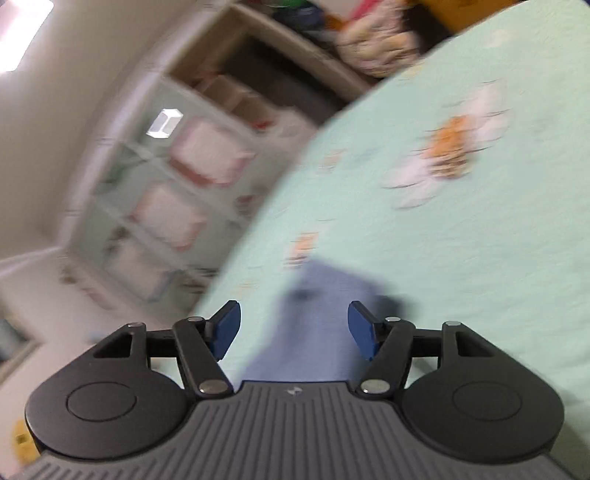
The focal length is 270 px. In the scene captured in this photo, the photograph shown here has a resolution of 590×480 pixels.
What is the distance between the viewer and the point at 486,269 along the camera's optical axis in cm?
14.9

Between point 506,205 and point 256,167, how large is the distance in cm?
246.3

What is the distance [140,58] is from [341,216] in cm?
293.3

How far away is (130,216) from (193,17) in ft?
7.157

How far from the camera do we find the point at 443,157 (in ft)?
0.885

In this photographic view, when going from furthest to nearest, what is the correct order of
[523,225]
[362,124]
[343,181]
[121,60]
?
[121,60] > [362,124] > [343,181] > [523,225]

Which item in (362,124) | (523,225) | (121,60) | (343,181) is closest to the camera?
(523,225)

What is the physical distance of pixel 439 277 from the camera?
0.187 meters

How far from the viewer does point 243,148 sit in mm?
2412

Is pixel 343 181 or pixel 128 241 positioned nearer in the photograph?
pixel 343 181

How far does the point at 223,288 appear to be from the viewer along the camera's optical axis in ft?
4.093

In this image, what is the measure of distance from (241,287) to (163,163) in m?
2.040

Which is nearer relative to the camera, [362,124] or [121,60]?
[362,124]

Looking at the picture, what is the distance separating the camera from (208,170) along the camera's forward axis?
2420 millimetres

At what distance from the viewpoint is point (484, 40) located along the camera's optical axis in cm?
27.6

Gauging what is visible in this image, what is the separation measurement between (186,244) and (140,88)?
1.686m

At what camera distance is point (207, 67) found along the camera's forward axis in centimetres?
242.9

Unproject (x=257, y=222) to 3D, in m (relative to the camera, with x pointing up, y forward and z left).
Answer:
(0.114, 1.553, 0.222)

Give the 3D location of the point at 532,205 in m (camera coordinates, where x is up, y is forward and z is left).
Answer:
(0.024, 0.132, -0.156)

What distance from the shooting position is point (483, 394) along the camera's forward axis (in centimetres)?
4.7

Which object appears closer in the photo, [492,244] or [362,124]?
[492,244]

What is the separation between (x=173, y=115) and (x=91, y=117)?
3.227ft

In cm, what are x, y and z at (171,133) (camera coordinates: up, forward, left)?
(103.9, 229.0, 119.7)
